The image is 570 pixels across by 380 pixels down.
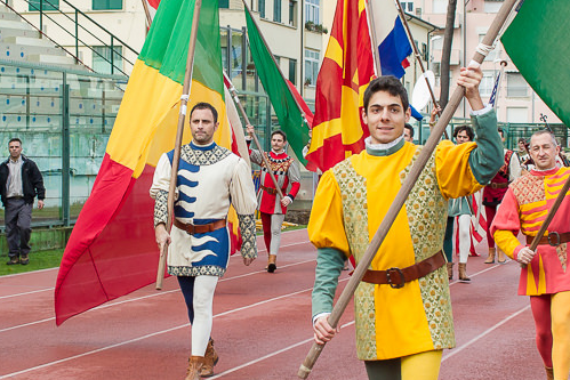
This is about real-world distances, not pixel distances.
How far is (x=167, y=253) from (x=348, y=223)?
373 cm

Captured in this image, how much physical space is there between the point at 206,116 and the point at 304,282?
738 centimetres

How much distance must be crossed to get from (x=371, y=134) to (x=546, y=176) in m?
3.36

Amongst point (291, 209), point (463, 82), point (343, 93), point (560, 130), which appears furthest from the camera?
point (560, 130)

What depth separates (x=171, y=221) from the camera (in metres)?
8.19

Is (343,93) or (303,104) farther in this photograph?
(303,104)

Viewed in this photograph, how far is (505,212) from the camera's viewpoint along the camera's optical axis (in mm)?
7978

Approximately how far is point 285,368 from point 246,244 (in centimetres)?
108

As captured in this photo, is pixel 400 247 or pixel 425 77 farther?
pixel 425 77

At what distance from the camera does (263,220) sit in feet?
57.9

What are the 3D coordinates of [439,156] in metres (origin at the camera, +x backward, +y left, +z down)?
(-4.68, -0.64, -0.14)

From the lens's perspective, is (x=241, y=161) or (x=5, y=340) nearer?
(x=241, y=161)

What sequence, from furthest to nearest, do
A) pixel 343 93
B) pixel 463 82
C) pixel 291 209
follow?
1. pixel 291 209
2. pixel 343 93
3. pixel 463 82

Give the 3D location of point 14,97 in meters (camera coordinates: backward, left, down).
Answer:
(-18.12, 4.44, -1.51)

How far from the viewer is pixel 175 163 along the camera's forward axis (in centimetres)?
820

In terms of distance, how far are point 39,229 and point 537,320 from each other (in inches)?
504

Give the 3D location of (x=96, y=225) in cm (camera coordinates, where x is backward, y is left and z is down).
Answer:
(-922, 156, 29)

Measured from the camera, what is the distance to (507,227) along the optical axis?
26.0 feet

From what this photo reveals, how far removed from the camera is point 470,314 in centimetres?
1229

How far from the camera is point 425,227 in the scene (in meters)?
4.69

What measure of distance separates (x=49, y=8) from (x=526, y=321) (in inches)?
1590

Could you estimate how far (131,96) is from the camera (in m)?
9.48

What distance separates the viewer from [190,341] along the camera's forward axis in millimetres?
10237
